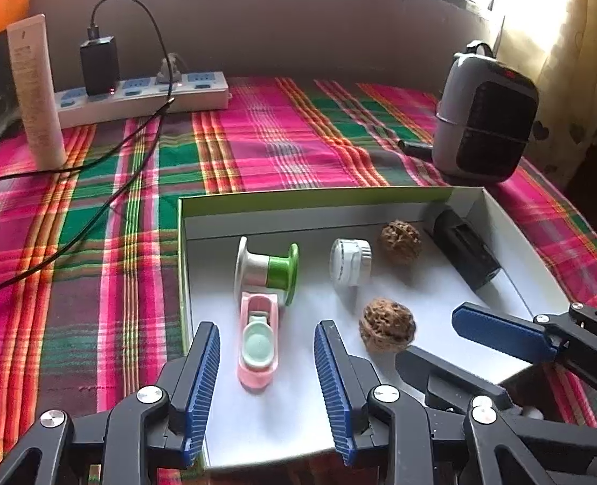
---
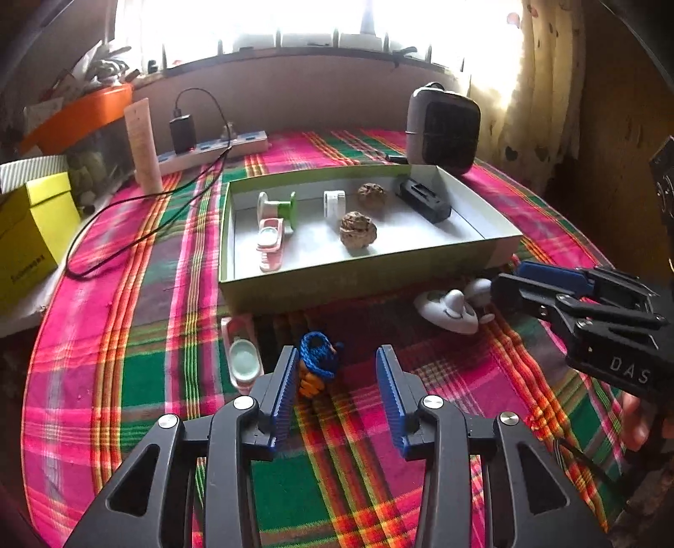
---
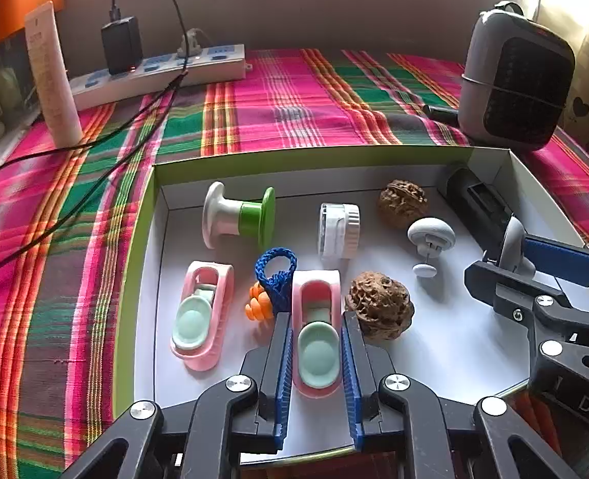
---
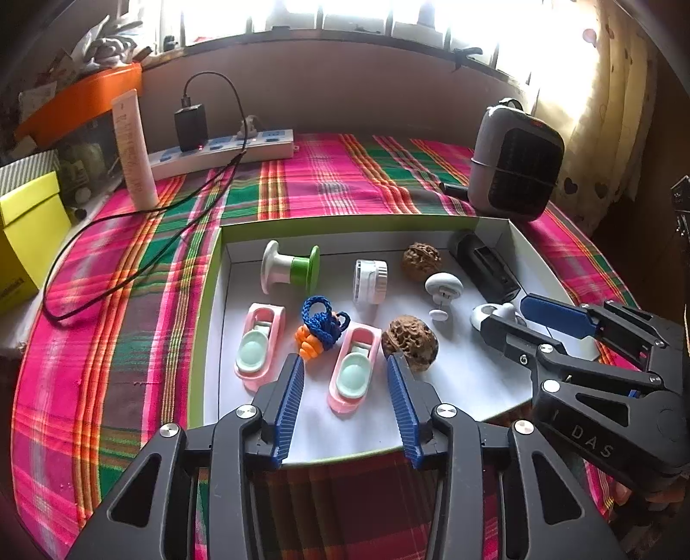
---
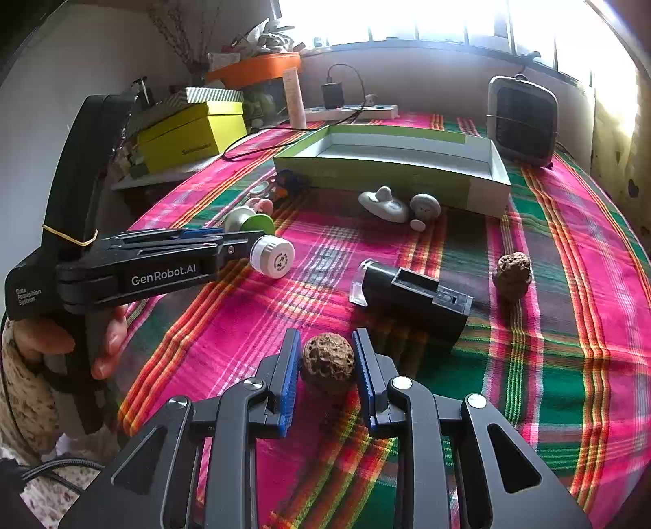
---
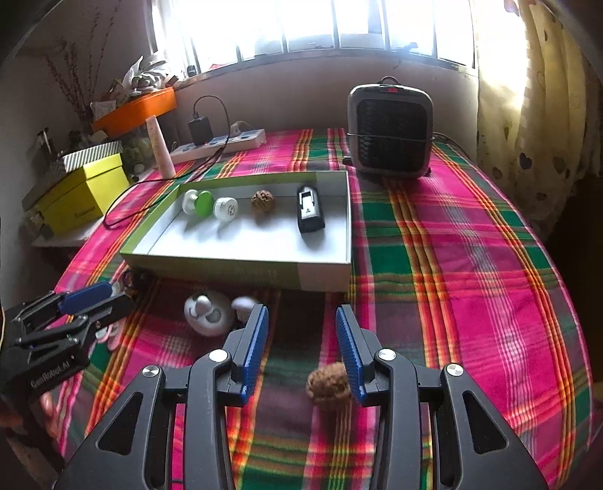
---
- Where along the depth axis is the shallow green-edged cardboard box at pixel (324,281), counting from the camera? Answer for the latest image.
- Roughly 17.4 cm from the viewpoint.
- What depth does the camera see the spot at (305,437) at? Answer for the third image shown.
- Maybe 10.7 cm.
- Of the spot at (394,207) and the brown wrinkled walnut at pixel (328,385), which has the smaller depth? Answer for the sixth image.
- That would be the brown wrinkled walnut at pixel (328,385).
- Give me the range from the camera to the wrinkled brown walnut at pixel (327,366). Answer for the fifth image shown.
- About 9.8 cm.
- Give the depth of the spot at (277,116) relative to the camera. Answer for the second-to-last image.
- Somewhere near 61.9 cm.
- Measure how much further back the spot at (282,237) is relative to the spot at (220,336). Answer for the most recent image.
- That's about 7.2 cm.
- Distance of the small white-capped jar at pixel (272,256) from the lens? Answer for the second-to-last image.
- Roughly 15.9 cm from the viewpoint.
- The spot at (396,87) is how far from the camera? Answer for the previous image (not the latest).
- Close to 54.4 cm.
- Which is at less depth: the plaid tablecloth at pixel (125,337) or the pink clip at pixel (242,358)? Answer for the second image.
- The pink clip.
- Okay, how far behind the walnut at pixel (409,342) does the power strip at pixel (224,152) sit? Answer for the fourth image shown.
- Something like 17.2 cm.
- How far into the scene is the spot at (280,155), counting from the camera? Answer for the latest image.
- Somewhere near 41.2 cm.
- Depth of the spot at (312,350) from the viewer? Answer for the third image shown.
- 10.4 cm, roughly.
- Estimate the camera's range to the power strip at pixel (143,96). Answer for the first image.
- Its depth is about 31.6 cm.
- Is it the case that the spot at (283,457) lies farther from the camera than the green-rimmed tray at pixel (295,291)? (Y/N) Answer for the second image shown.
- N
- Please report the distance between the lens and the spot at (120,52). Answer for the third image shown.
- 28.6 cm, roughly.
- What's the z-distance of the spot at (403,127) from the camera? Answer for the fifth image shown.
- Roughly 29.0 cm from the viewpoint.
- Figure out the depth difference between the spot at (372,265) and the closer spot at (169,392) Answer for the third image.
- Close to 4.6 cm.
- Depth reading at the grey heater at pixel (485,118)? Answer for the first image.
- Maybe 26.9 cm.
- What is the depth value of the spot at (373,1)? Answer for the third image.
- Depth: 41.9 cm.
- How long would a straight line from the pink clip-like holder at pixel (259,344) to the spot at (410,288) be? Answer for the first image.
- It comes to 11.4 cm.
